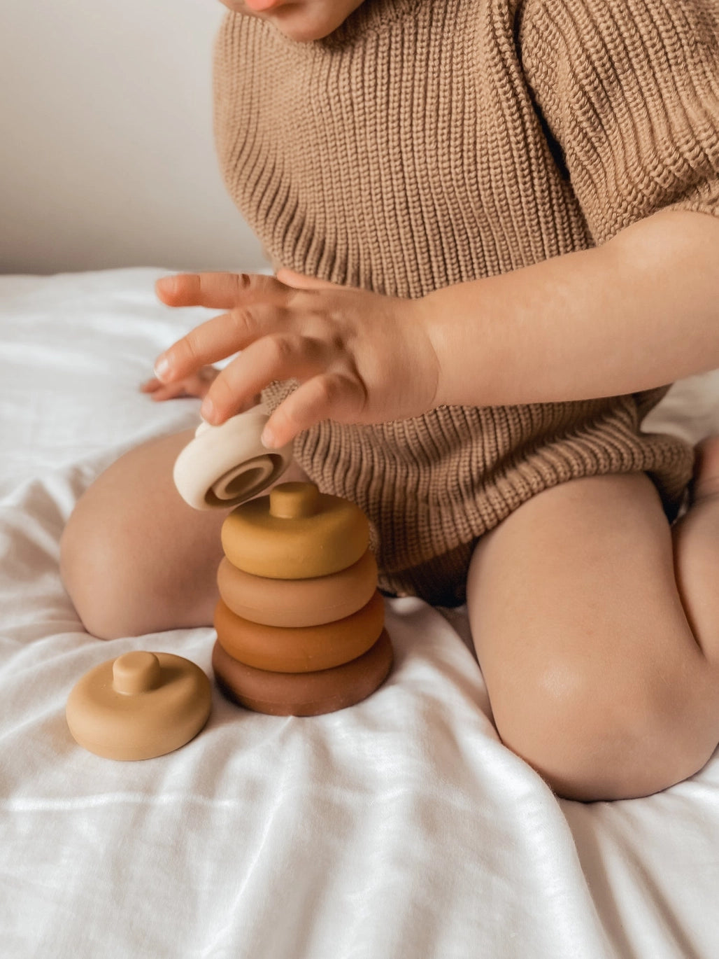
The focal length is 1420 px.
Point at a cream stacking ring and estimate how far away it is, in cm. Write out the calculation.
Pixel: (228, 463)
Endpoints: (178, 488), (290, 442)
Apparent size = √((290 - 178)² + (488 - 442)²) = 121 px
Physical size ≈ 5.0 cm
Distance = focal length · physical size / apparent size = 1420 · 5.0 / 121 = 58.7 cm
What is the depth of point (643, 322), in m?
0.564
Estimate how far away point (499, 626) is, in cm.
62.8
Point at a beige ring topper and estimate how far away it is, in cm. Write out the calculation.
Pixel: (138, 706)
Endpoints: (67, 721), (211, 691)
Apparent size = √((211 - 67)² + (721 - 691)²) = 147 px
Physical size ≈ 6.0 cm
Distance = focal length · physical size / apparent size = 1420 · 6.0 / 147 = 58.0 cm
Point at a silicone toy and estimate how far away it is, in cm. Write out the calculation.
Pixel: (305, 570)
Endpoints: (294, 482), (305, 715)
Apparent size = √((305 - 294)² + (715 - 482)²) = 233 px
Physical size ≈ 9.9 cm
Distance = focal length · physical size / apparent size = 1420 · 9.9 / 233 = 60.3 cm
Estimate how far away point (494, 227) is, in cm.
64.9
